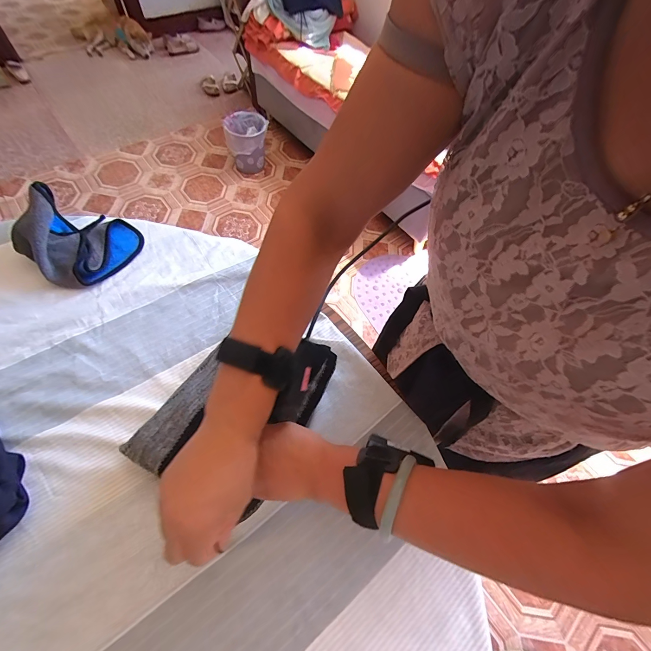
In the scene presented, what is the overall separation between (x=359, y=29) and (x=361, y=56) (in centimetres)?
41.0

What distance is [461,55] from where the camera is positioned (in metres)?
0.170

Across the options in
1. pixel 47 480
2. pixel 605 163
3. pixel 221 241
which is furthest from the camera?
pixel 221 241

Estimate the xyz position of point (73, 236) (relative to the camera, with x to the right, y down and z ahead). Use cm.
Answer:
(-39.7, -14.0, 49.5)

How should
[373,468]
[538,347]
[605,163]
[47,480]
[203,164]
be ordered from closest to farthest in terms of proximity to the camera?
[605,163]
[538,347]
[373,468]
[47,480]
[203,164]

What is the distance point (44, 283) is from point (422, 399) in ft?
1.979

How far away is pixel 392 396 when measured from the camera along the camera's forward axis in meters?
0.429

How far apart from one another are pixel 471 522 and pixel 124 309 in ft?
1.619

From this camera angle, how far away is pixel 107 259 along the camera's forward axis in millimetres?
499

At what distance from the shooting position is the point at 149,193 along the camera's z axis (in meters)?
1.693

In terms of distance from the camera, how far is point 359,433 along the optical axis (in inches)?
15.97

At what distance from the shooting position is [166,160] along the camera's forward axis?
5.961ft

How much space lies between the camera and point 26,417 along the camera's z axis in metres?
0.379

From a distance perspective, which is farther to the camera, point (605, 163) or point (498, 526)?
point (498, 526)

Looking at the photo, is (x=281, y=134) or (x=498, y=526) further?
(x=281, y=134)

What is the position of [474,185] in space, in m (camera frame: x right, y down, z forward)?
(0.093, -0.087, 0.196)

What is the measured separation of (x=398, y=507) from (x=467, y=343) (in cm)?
14.9

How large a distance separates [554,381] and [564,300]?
0.167ft

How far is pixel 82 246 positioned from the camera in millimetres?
491

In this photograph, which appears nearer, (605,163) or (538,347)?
(605,163)

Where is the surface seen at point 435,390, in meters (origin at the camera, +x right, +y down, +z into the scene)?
(0.158, 0.093, 0.451)

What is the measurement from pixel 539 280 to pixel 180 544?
1.024ft

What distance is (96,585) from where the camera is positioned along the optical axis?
0.312 meters
